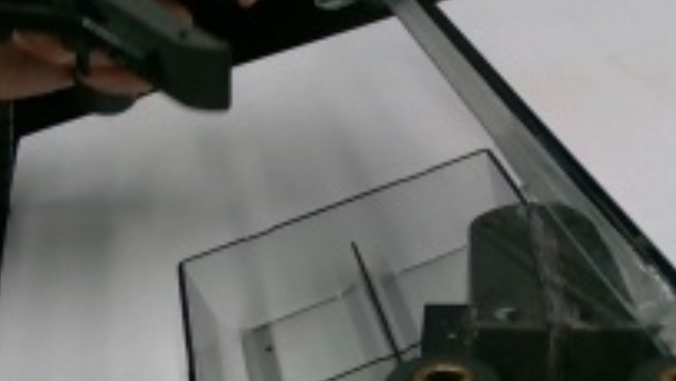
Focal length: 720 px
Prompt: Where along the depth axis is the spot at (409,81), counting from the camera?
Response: 416 mm

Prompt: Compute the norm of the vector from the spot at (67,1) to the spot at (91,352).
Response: 162 mm

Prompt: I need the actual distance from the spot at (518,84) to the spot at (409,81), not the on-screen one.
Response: 65 mm

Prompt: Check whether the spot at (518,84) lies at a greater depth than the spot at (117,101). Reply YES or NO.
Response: YES

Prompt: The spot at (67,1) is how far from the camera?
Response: 210 mm

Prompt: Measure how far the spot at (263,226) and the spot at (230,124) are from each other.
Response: 101 mm

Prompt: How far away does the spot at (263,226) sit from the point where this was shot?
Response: 349 mm

